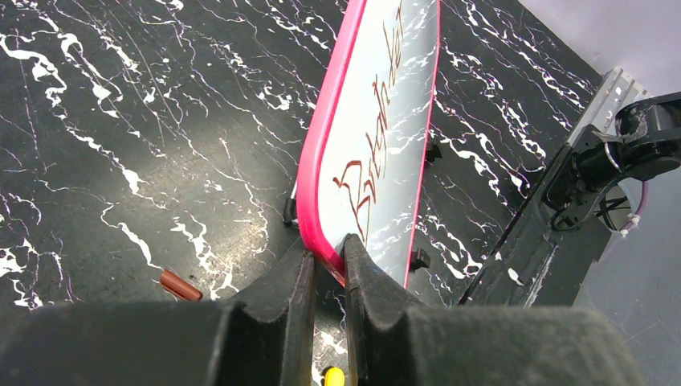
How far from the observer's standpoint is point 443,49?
0.55 m

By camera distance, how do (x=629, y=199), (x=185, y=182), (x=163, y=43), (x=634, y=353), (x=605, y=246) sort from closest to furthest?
1. (x=185, y=182)
2. (x=163, y=43)
3. (x=634, y=353)
4. (x=605, y=246)
5. (x=629, y=199)

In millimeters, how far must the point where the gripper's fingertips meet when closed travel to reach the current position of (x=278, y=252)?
227

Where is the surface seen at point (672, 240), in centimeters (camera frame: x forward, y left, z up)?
(54.0, -53.3, -6.8)

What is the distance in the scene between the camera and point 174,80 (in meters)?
0.40

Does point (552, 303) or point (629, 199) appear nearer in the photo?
point (552, 303)

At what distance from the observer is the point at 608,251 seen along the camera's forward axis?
0.49m

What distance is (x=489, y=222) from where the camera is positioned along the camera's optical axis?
0.46m

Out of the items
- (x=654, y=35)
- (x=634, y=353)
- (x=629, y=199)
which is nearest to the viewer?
(x=634, y=353)

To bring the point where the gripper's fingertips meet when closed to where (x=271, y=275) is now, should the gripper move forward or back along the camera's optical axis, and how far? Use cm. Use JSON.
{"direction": "back", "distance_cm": 5.3}

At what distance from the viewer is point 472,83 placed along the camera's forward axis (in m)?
0.54

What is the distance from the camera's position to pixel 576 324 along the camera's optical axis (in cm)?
3.3

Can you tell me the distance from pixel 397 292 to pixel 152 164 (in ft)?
1.15

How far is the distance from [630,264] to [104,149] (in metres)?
0.70

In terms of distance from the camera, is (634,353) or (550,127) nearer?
(634,353)

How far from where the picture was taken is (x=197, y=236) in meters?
0.35

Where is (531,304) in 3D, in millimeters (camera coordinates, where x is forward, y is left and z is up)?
(427, -244, -133)

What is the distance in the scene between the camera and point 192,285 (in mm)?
331

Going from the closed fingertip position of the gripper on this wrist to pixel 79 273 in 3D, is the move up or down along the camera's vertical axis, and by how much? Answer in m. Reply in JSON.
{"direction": "down", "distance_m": 0.052}

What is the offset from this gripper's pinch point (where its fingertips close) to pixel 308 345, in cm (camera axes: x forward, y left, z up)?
(-3.7, 0.6, -3.1)

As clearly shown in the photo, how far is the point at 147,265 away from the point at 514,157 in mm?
494

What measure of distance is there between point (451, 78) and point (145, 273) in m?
0.48

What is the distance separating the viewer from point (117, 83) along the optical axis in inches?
14.98

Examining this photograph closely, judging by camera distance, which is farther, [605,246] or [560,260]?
[605,246]

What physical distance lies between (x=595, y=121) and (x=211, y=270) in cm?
65.8

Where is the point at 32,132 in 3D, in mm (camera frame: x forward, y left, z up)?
(339, 299, 64)

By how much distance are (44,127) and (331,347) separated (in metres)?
0.36
